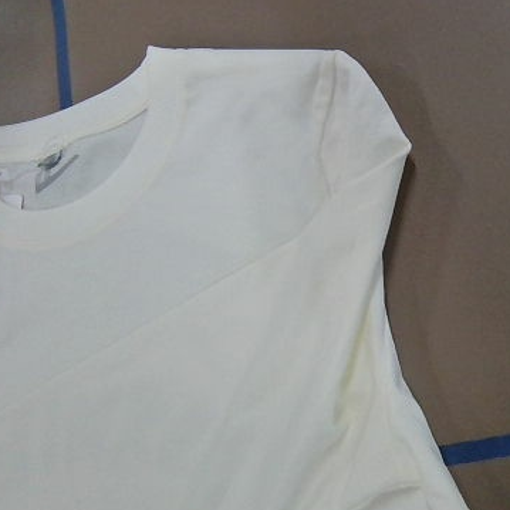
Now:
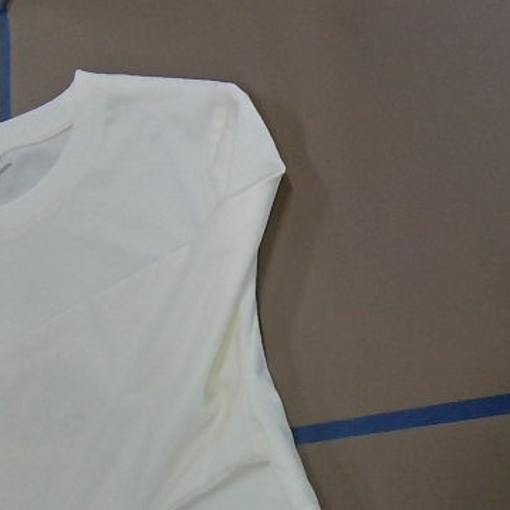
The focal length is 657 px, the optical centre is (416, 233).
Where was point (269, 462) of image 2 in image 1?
[418, 488]
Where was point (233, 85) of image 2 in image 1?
[341, 53]
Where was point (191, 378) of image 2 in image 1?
[314, 392]
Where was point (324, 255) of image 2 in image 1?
[463, 243]
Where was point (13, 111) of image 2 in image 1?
[75, 96]
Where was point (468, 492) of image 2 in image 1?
out of view
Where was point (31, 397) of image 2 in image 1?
[121, 418]
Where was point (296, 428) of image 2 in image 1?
[444, 447]
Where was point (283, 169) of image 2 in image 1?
[408, 147]
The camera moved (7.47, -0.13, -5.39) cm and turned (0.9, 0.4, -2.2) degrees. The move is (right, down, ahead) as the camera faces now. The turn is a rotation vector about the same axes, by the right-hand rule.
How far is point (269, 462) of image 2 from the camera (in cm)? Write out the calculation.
Match in image 1: (418, 488)
Lens distortion: small
With the camera's turn undone = (418, 488) rotated by (-0.9, -0.4, 2.2) degrees = (403, 500)
Disparity in x = 403 − 269 = 134 px
Pixels from centre = 403 − 416 = -13 px
Depth = (focal length × move right − pixels from centre × move ahead) / disparity = (657 × 7.47 − (-13) × (-5.39)) / 134 = (4907.79 − 70.07) / 134 = 4837.72 / 134 = 36.1 cm
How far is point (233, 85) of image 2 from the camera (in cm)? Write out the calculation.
Match in image 1: (341, 53)
Lens distortion: small
With the camera's turn undone = (341, 53) rotated by (-0.9, -0.4, 2.2) degrees = (343, 61)
Disparity in x = 343 − 233 = 110 px
Pixels from centre = 343 − 416 = -73 px
Depth = (focal length × move right − pixels from centre × move ahead) / disparity = (657 × 7.47 − (-73) × (-5.39)) / 110 = (4907.79 − 393.47) / 110 = 4514.32 / 110 = 41.0 cm
